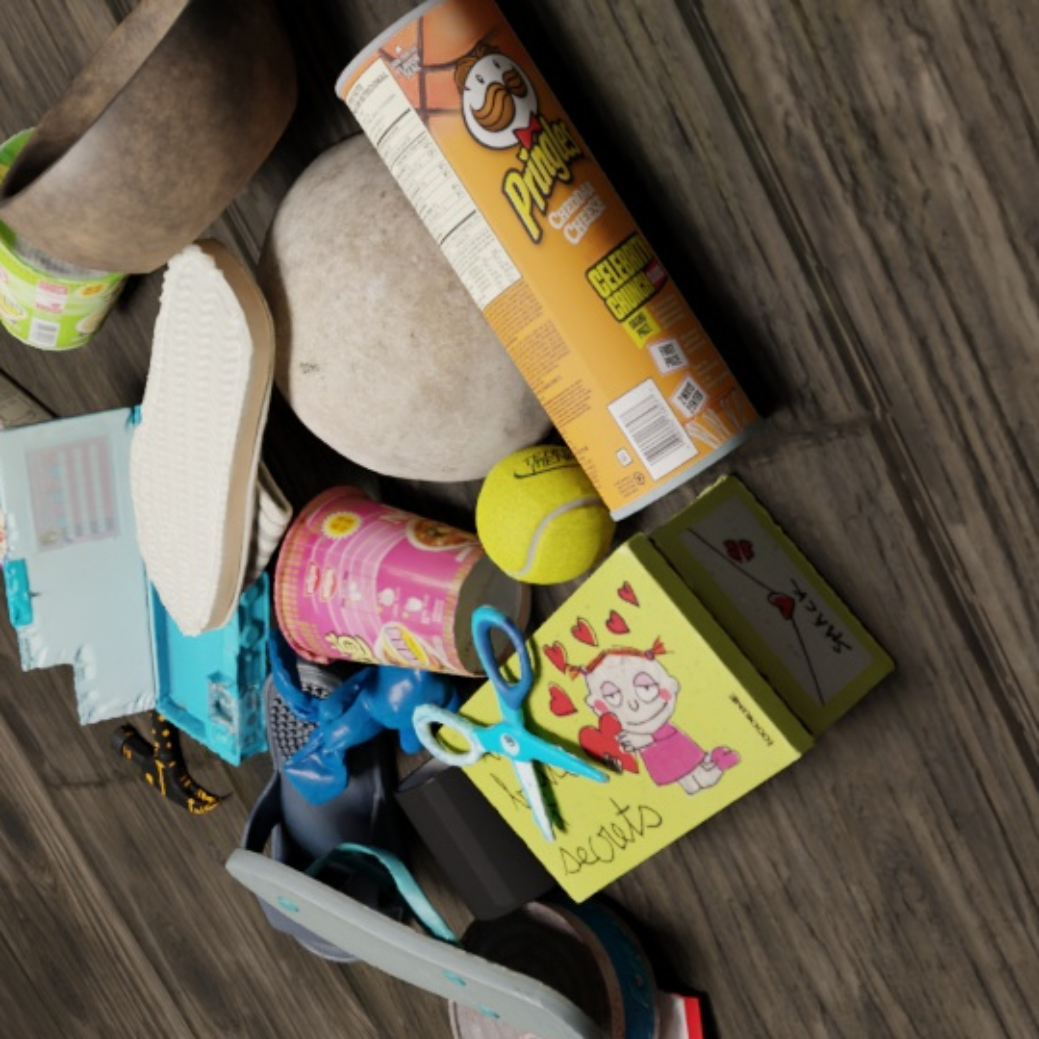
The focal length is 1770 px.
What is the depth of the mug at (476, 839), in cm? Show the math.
Edges: (409, 773), (521, 907)
Physical size ~ 10.0 cm
Size in pixels = sqrt((521 - 409)**2 + (907 - 773)**2) = 175 px
Distance from the camera = focal length * physical size / size in pixels = 1770 * 10.0 / 175 = 101.1 cm
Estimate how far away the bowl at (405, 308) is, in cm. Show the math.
Edges: (288, 189), (478, 482)
Physical size ~ 16.8 cm
Size in pixels = sqrt((478 - 288)**2 + (482 - 189)**2) = 349 px
Distance from the camera = focal length * physical size / size in pixels = 1770 * 16.8 / 349 = 85.2 cm
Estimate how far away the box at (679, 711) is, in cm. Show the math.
Edges: (506, 824), (811, 564)
Physical size ~ 19.2 cm
Size in pixels = sqrt((811 - 506)**2 + (824 - 564)**2) = 401 px
Distance from the camera = focal length * physical size / size in pixels = 1770 * 19.2 / 401 = 84.7 cm
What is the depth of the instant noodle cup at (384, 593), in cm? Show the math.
Edges: (272, 588), (527, 588)
Physical size ~ 13.5 cm
Size in pixels = 527 - 272 = 255 px
Distance from the camera = focal length * physical size / size in pixels = 1770 * 13.5 / 255 = 93.7 cm
